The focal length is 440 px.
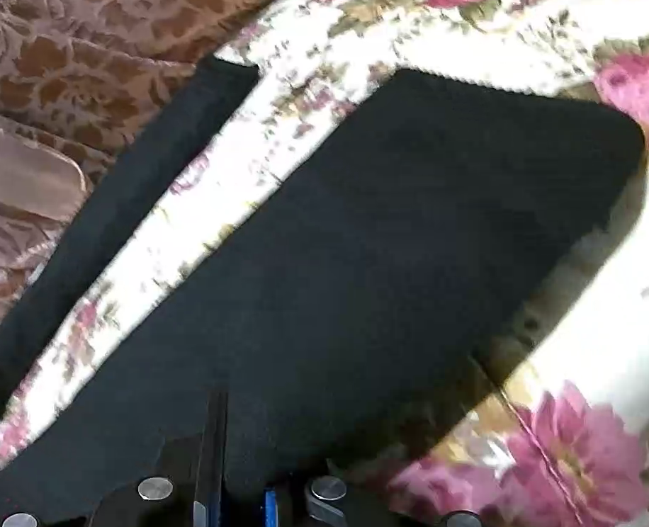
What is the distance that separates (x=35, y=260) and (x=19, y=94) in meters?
0.24

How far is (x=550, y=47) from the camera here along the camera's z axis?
156 mm

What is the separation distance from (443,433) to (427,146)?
10.1 centimetres

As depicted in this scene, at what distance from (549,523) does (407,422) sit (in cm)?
4.8

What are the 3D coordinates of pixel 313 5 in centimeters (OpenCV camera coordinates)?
(0.0, -24.3, 36.1)

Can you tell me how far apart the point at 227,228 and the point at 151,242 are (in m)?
0.10

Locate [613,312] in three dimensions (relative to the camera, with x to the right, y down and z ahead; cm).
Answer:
(7.4, 1.0, 9.3)

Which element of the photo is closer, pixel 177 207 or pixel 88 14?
pixel 177 207

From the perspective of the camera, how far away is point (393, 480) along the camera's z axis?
0.336 feet

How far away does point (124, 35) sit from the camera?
0.45 m

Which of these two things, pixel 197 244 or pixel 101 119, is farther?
pixel 101 119

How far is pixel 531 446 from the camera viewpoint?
8.8 cm

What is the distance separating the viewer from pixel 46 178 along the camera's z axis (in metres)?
0.46

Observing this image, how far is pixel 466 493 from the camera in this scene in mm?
90

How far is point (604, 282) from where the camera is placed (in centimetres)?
9.9

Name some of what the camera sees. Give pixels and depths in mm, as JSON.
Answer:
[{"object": "pants", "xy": [382, 248], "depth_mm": 142}]

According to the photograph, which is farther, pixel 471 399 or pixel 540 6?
pixel 540 6

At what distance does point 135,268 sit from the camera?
11.75 inches
